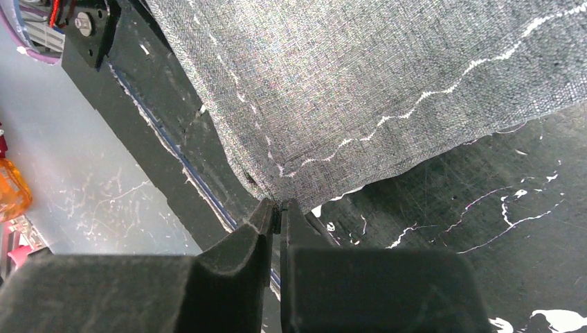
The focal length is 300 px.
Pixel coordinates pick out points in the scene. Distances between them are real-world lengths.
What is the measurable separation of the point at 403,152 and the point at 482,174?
40 mm

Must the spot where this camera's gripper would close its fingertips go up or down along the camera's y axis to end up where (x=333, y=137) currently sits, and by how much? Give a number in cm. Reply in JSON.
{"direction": "up", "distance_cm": 3.6}

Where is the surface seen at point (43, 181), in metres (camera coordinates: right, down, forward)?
(-0.373, 0.018, 0.441)

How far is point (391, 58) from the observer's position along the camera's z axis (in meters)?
0.147

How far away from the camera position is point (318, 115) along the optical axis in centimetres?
16.8

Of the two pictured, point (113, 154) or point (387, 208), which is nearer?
point (387, 208)

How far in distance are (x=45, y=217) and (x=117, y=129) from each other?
0.323 meters

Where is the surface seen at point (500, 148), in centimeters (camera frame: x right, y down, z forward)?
(9.7, -1.0, 13.9)

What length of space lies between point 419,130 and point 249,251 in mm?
106

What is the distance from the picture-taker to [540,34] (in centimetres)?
11.7

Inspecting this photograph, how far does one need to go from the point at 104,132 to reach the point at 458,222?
32.9 cm

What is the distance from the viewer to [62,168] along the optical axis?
0.391 metres

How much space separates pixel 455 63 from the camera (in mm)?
134

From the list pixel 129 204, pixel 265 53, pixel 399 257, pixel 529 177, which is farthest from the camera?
pixel 129 204

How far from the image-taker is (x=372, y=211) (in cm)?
18.3

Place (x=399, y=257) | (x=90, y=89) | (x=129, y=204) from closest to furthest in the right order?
(x=399, y=257) < (x=90, y=89) < (x=129, y=204)

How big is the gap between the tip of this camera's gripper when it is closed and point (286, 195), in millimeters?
9

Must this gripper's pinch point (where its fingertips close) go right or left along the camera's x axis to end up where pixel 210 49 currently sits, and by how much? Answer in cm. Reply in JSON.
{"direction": "left", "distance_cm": 4.0}

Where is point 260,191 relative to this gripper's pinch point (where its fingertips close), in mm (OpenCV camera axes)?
(-9, -7, 5)

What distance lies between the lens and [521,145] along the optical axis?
0.442ft

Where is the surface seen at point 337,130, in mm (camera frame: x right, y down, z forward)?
(24, -21, 166)

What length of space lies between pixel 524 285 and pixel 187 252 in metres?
0.268

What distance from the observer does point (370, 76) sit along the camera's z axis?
0.154 meters

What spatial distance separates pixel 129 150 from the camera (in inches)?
11.61

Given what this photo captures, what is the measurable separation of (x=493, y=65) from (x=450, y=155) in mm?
45

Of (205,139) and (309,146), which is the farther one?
(205,139)

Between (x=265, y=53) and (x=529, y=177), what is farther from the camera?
(x=265, y=53)
